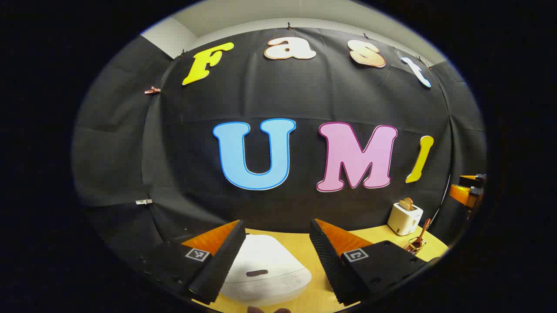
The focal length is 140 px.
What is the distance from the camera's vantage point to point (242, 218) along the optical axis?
61.8cm

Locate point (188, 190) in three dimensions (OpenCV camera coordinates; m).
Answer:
(-0.476, 0.204, 0.610)

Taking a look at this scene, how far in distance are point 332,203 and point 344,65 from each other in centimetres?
69.8

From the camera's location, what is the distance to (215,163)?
0.562m

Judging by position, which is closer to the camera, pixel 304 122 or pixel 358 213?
pixel 304 122

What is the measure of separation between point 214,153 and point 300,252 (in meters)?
0.631

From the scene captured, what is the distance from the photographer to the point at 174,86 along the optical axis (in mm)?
516

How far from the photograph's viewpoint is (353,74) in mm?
439

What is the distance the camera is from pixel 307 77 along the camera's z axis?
459 millimetres

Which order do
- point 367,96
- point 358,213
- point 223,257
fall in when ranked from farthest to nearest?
1. point 358,213
2. point 367,96
3. point 223,257

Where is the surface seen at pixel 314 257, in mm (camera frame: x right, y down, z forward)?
(154, 488, 436)

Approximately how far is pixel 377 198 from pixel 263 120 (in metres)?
0.625

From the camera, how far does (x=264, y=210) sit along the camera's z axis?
590 mm

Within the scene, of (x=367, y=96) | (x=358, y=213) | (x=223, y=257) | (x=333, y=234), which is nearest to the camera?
(x=223, y=257)

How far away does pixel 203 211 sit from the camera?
0.652 meters

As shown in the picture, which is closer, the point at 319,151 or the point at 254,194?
the point at 319,151

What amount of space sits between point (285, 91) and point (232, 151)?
33.9 cm

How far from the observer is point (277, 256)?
0.315 meters

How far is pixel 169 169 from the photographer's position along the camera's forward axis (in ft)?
1.935

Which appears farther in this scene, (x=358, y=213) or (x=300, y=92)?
(x=358, y=213)

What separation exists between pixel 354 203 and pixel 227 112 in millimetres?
706

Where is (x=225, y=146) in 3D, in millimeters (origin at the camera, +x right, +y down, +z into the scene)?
(-214, -45, 536)

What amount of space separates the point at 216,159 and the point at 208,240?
52.5 centimetres
